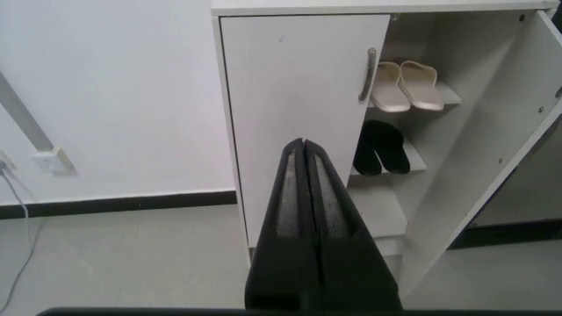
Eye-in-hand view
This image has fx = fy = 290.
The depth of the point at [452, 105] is 24.1 inches.
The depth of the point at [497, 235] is 35.7 inches.
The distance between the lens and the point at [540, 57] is 17.0 inches.
